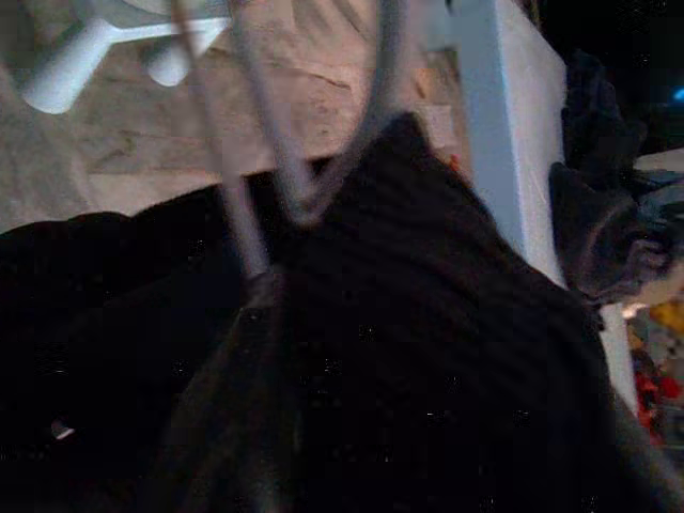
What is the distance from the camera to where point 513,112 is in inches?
15.86

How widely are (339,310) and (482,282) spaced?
2.5cm

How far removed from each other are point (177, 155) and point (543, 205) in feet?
2.485

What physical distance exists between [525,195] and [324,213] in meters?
0.376

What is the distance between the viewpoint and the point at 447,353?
67 millimetres

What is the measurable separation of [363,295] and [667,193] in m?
0.602

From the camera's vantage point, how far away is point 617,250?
0.474m

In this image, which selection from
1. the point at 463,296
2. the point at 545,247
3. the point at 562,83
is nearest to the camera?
the point at 463,296

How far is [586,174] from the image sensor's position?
0.542 m

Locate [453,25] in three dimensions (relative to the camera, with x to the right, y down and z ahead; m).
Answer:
(0.105, -0.211, 0.411)

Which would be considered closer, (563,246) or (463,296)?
(463,296)

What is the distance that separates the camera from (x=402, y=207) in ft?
0.268

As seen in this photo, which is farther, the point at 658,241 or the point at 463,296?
the point at 658,241

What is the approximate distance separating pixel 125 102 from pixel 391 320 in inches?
37.82

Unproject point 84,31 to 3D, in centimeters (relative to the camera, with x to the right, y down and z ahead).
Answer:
(-36.0, -30.6, 61.4)

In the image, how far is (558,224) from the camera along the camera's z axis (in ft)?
1.596

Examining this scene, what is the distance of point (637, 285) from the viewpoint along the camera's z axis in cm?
49.1

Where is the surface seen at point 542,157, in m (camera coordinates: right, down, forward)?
(0.219, -0.100, 0.475)

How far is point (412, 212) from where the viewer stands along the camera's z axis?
0.081 meters

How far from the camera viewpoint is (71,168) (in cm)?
78.6

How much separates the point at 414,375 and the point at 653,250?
0.533 metres

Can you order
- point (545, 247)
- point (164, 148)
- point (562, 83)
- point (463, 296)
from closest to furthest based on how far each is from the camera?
point (463, 296)
point (545, 247)
point (562, 83)
point (164, 148)

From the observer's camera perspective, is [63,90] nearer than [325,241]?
No
